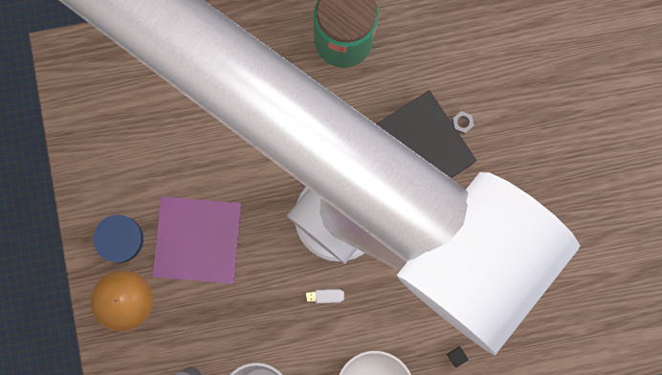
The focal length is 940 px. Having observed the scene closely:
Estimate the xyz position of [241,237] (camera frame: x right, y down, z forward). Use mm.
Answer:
(-118, 66, 1241)

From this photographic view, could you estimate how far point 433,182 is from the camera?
2.150ft

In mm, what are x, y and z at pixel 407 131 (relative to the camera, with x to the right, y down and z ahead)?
(98, -72, 1211)

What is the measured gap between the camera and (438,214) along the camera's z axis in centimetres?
64.5

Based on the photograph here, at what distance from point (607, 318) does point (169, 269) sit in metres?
0.577

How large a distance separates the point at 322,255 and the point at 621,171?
41.5 cm

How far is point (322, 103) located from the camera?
2.208 feet

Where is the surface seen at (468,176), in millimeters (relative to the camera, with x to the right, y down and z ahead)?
(183, -15, 1255)

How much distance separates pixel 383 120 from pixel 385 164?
0.561 m

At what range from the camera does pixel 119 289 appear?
1.162 meters

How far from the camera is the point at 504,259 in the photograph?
62.6 cm

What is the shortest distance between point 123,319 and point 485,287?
0.655 m

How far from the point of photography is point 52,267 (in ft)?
6.939

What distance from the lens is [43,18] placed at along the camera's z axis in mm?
2177

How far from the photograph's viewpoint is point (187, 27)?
68.9cm

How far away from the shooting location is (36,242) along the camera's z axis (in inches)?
83.48
